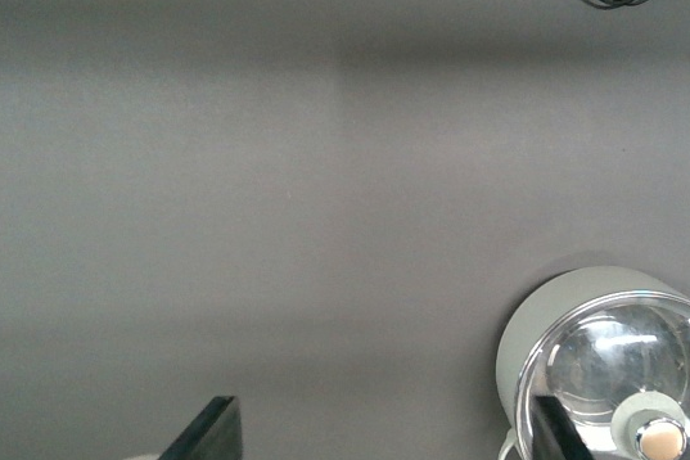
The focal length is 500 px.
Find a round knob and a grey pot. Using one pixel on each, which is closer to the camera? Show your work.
Round knob: pixel (659, 440), depth ≈ 42.5 cm
Grey pot: pixel (560, 314), depth ≈ 49.2 cm
Comparison: 42.5 < 49.2
Answer: round knob
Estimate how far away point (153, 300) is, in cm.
61.9
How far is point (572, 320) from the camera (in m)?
0.484
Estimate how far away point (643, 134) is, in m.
0.585
